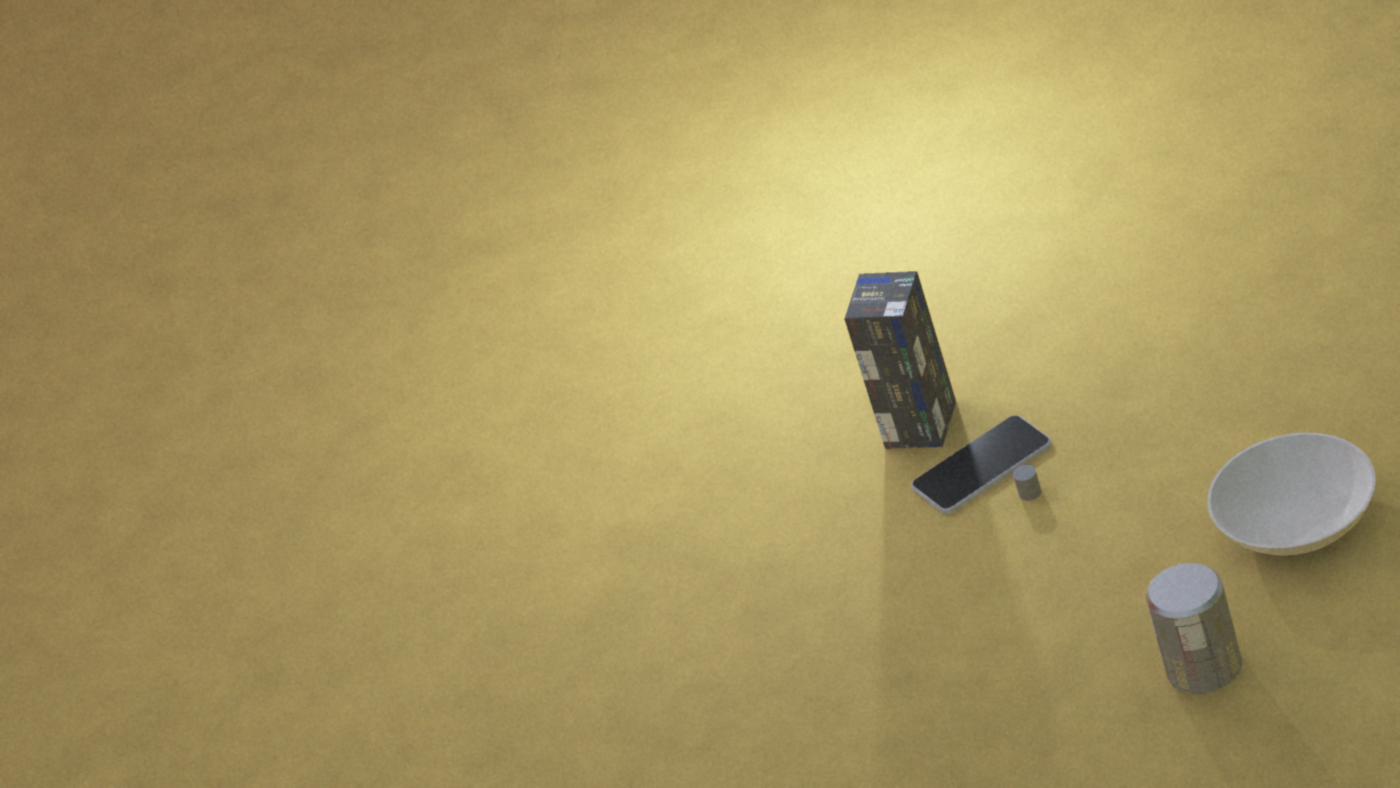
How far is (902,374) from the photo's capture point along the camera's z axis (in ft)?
15.81

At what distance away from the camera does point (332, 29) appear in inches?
227.19

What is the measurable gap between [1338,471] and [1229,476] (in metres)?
0.11

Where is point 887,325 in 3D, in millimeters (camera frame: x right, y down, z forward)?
(190, -69, 4778)

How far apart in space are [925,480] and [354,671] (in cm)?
61.9

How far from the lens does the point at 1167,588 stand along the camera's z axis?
4.46 m

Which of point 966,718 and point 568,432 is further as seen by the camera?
point 568,432

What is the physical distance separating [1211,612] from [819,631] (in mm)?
454

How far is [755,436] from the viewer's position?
4968mm

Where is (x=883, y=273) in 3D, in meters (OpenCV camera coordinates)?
(0.188, -0.123, 4.825)

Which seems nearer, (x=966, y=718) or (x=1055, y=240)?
(x=966, y=718)

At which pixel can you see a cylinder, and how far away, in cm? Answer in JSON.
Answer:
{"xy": [1027, 482], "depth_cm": 476.2}

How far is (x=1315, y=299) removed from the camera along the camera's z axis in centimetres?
490.0

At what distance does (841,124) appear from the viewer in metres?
5.35

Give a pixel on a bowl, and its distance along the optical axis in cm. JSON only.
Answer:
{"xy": [1292, 493], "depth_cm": 467.7}

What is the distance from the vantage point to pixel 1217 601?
14.569ft

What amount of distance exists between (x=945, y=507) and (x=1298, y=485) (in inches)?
14.27

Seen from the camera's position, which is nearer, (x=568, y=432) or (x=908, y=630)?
(x=908, y=630)

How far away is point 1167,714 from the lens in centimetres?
449.4
